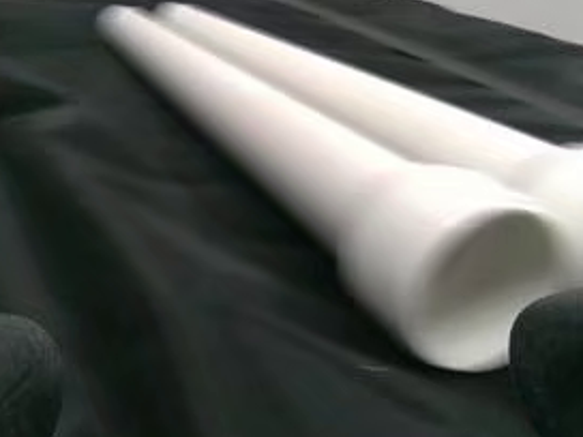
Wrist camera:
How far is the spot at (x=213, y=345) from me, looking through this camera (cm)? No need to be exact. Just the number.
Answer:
20
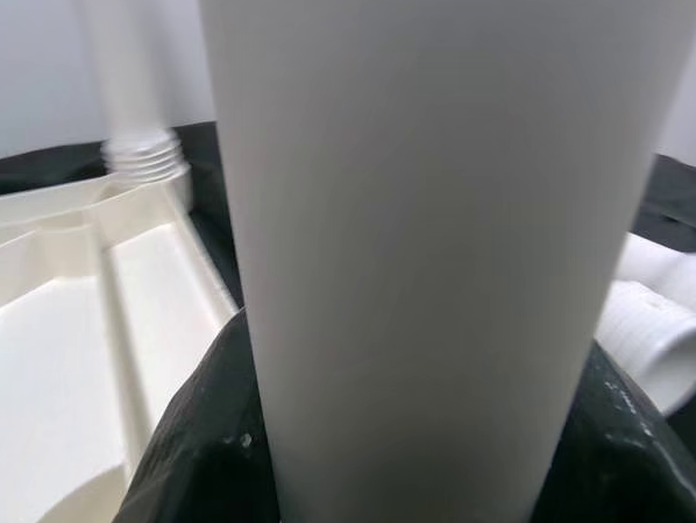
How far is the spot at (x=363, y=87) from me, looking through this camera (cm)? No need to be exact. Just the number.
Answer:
4
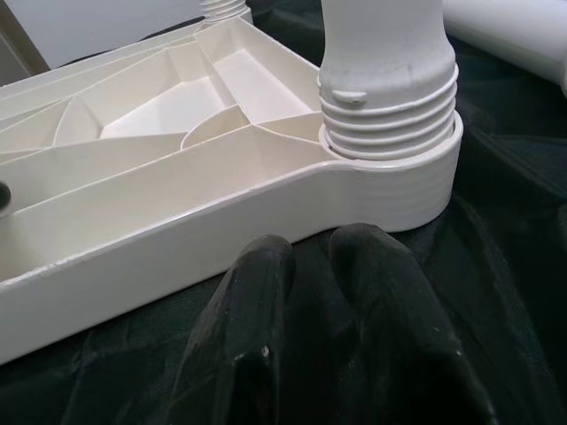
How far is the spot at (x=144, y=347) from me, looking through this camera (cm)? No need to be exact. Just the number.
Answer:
13
